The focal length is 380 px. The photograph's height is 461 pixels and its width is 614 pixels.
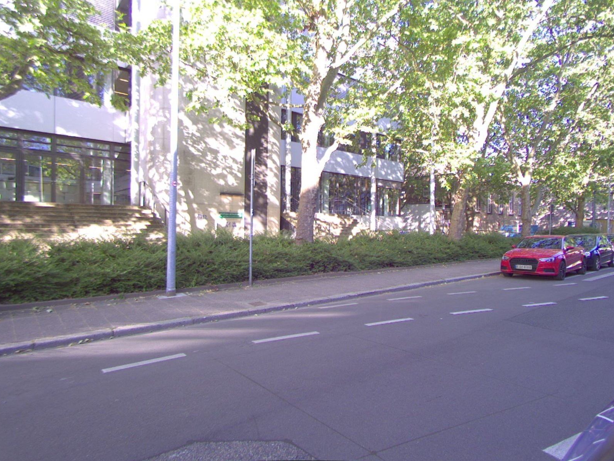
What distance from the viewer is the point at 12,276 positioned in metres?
6.44

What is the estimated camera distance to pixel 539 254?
12230 millimetres

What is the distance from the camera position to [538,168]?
2407 cm

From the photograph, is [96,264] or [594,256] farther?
[594,256]

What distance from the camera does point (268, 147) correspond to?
19428 millimetres

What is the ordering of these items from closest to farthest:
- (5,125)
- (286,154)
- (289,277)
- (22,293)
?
(22,293) → (289,277) → (5,125) → (286,154)

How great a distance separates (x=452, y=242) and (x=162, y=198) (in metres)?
12.6

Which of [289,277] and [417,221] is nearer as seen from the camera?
[289,277]

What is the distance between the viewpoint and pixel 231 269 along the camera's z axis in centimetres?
919

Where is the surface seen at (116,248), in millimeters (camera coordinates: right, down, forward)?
(-4382, 405, 8714)

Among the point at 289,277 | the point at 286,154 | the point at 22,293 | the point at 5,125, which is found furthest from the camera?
the point at 286,154

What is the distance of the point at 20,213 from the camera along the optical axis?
12.7 meters

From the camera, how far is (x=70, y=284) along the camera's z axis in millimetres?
7164

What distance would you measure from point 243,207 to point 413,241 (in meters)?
8.12

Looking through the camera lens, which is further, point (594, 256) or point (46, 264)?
point (594, 256)

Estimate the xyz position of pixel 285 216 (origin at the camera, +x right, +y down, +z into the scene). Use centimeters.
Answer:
(-118, -72, 2098)

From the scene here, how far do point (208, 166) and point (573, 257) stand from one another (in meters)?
14.5

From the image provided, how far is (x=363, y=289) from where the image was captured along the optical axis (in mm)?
9409

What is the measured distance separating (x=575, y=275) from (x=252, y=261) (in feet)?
36.6

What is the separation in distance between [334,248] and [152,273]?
5756 mm

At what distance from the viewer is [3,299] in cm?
649

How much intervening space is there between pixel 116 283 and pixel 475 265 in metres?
12.7

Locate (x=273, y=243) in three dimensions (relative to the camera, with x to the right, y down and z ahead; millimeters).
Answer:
(-965, 369, 10944)
